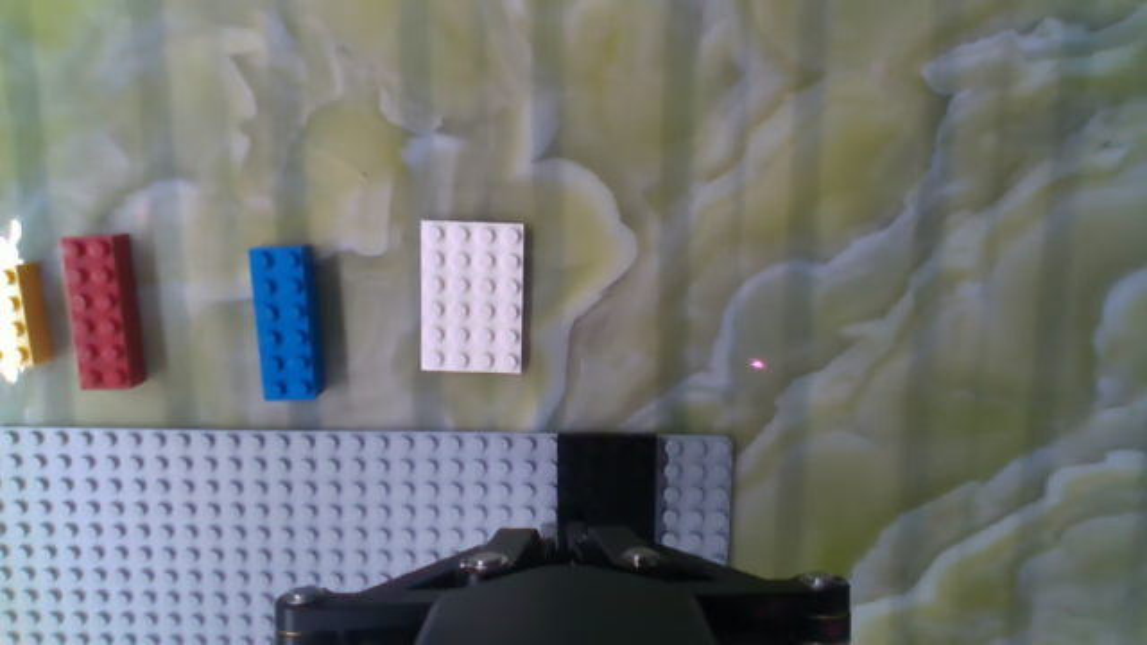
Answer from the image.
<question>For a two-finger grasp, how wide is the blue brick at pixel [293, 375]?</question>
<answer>About 1.8cm</answer>
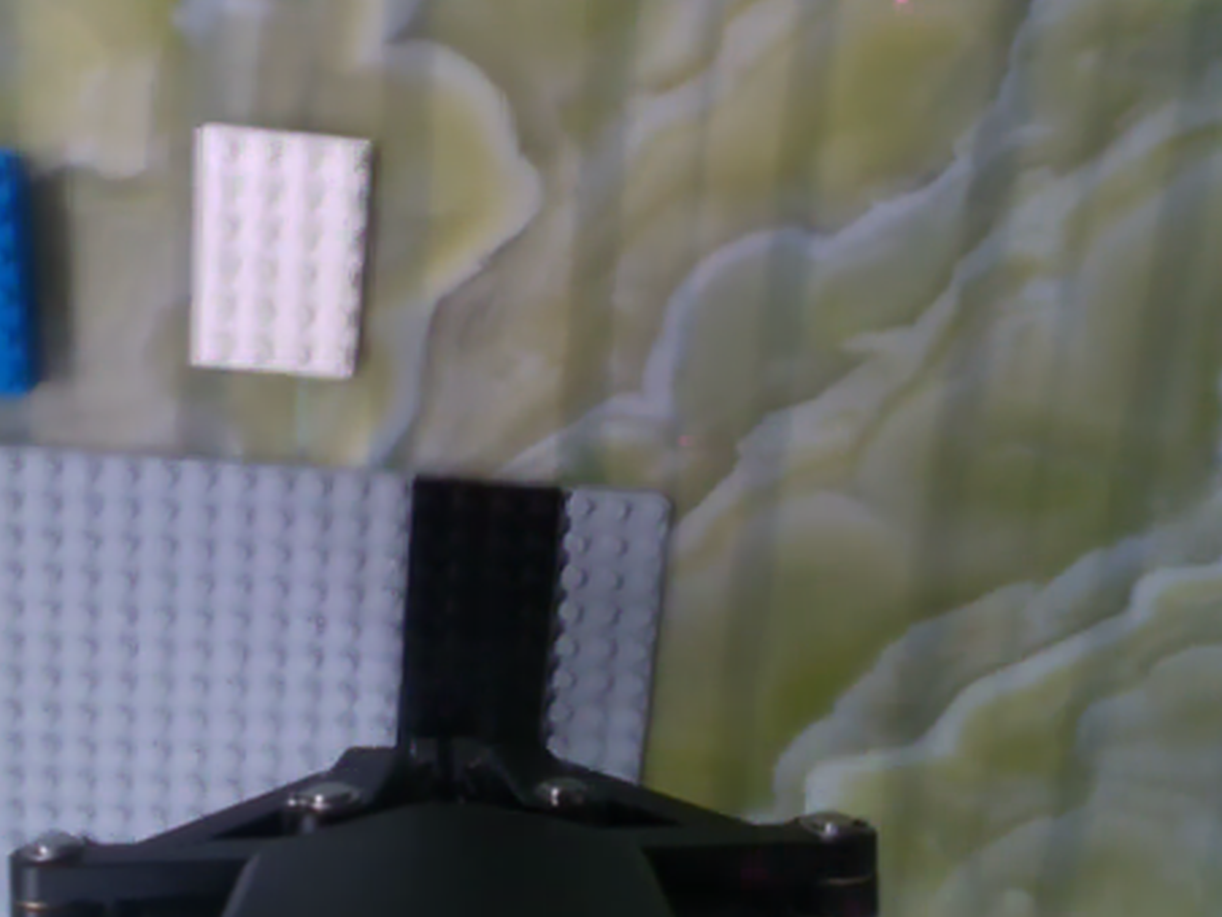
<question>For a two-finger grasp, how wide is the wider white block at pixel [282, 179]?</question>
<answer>About 3.3cm</answer>
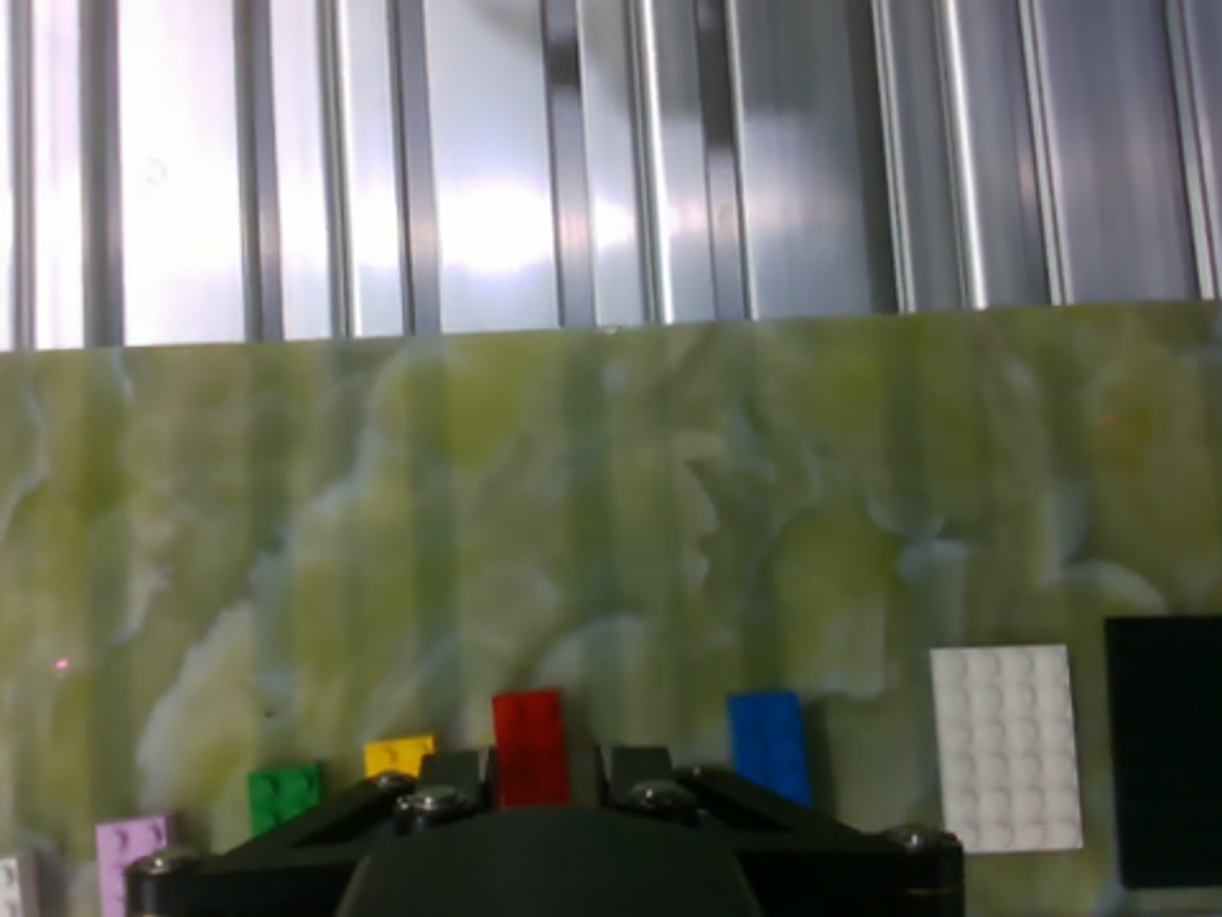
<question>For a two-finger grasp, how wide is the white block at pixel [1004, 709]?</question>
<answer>About 3.2cm</answer>
